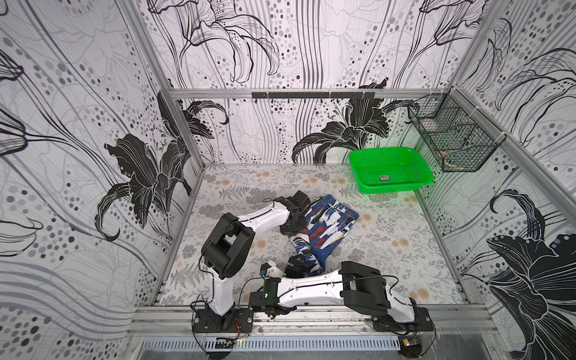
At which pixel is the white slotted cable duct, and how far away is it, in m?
(383, 341), 0.718 m
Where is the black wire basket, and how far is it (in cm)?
(455, 133), 90.5 cm
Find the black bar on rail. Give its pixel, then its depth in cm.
(262, 95), 93.1 cm
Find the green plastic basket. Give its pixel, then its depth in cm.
(376, 170), 120.2 cm
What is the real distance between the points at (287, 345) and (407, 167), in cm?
101.6
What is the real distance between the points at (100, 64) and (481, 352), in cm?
144.8
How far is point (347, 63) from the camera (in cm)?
87.0
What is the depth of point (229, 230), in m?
0.556
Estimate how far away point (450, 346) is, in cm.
70.4
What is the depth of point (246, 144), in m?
1.180
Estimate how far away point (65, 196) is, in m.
0.533
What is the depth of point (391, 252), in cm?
91.0
